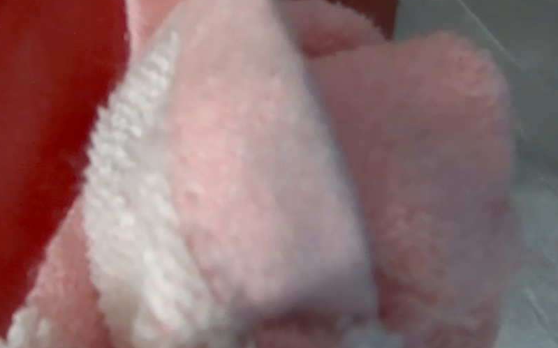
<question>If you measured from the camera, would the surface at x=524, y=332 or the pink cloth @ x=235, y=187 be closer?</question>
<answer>Depth-wise, of the surface at x=524, y=332 and the pink cloth @ x=235, y=187, the nearer is the pink cloth @ x=235, y=187.</answer>
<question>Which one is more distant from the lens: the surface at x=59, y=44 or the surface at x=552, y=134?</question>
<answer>Of the surface at x=59, y=44 and the surface at x=552, y=134, the camera is farther from the surface at x=552, y=134.</answer>
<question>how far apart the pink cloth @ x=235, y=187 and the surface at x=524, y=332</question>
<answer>The distance from the pink cloth @ x=235, y=187 to the surface at x=524, y=332 is 183 mm.</answer>
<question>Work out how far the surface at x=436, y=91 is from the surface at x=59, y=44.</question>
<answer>distance from the surface at x=436, y=91 to the surface at x=59, y=44 is roughly 57 mm</answer>
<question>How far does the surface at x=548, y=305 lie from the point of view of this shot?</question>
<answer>The camera sees the surface at x=548, y=305 at a depth of 192 mm.</answer>
